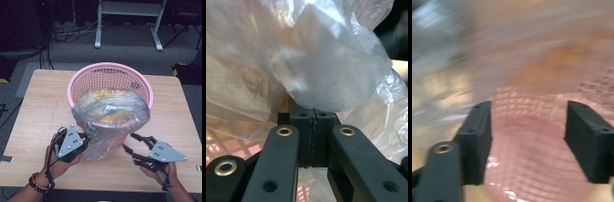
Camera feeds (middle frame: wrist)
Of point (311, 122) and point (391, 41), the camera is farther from point (391, 41).
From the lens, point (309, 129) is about 3 inches away.
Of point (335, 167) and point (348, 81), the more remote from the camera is point (348, 81).
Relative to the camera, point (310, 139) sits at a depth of 3 inches.
